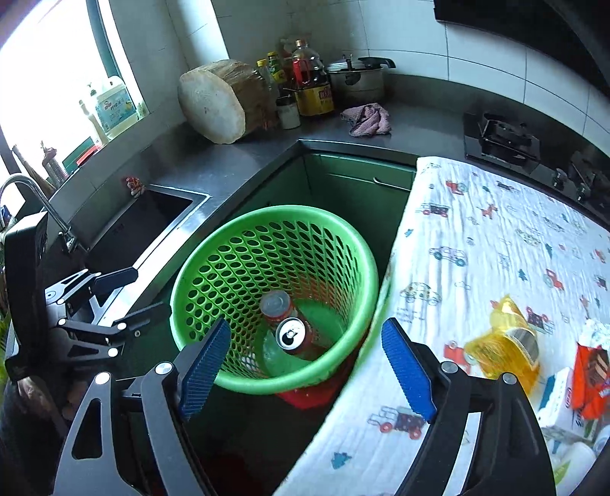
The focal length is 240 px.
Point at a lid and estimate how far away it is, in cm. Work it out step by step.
Location: (291, 331)
Opposite edges: (290, 317), (290, 350)
Size in the image = 350 − 317 = 33 px
True size ≈ 5.2 cm
Distance = focal length × true size / size in the image = 240 × 5.2 / 33 = 37.8 cm
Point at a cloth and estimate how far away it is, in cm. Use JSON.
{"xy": [369, 119], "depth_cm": 53.8}
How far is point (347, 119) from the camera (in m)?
0.618
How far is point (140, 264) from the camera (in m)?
0.393
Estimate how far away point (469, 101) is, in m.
0.564
